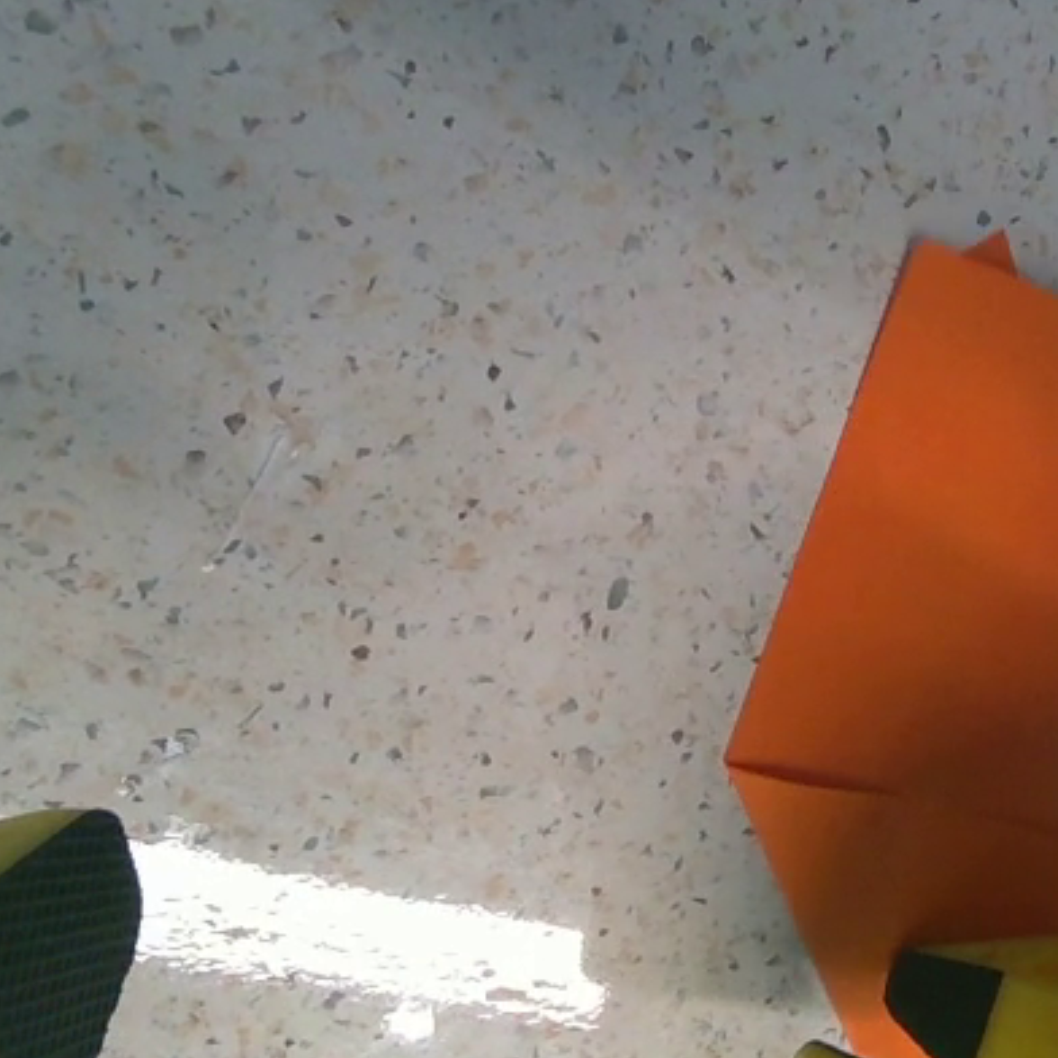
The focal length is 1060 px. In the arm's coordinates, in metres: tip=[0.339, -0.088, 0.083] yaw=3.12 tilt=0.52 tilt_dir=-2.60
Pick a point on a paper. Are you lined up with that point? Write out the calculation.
Paper: pixel (1026, 538)
Where the gripper would land: (425, 621)
Error right in the picture ~ 0.114 m
Error up in the picture ~ 0.001 m
Picture right, in the arm's axes = (cos(yaw), sin(yaw)) = (cos(3.12), sin(3.12)) = (-1.000, 0.022)
Picture up, in the arm's axes = (-sin(yaw), cos(yaw)) = (-0.022, -1.000)
Move = error right * picture right + error up * picture up = 0.114 * (-1.000, 0.022) + 0.001 * (-0.022, -1.000) = (-0.114, 0.002) m
Target = tip + move = (0.339, -0.088) + (-0.114, 0.002) = (0.225, -0.086) m
Length of the move = sqrt((-0.114)**2 + 0.002**2) = 0.114 m
Lined up (within 0.02 m)? 0.114 >= 0.02, so no
